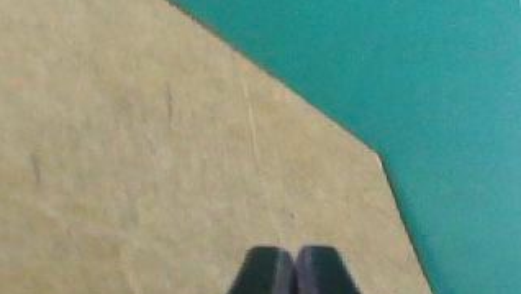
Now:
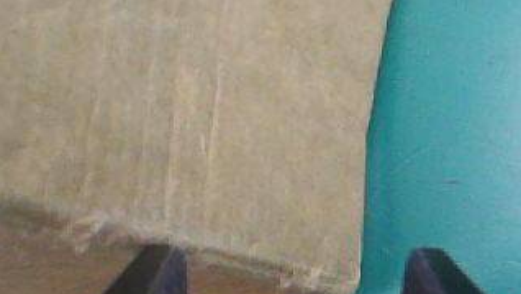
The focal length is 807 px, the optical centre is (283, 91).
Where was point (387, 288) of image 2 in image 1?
out of view
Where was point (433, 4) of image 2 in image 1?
[409, 209]
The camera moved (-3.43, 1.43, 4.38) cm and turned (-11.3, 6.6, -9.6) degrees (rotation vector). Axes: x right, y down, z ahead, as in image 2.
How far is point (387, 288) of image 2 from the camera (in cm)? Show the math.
Same point in image 1: out of view, so can't triangulate
Depth ≈ 22.1 cm
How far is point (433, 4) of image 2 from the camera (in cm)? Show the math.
Same point in image 1: (409, 209)
Lens distortion: small
Corrected for the turn = (409, 209) rotated by (11.3, -6.6, 9.6) degrees = (307, 60)
Parallax in x = 307 - 433 = -126 px
Pixels from centre = 307 - 283 = 24 px
Depth = (focal length · move right - pixels from centre · move ahead) / parallax = (807 · (-3.43) - 24 · 4.38) / (-126) = (-2768.01 - 105.12) / (-126) = -2873.13 / (-126) = 22.8 cm
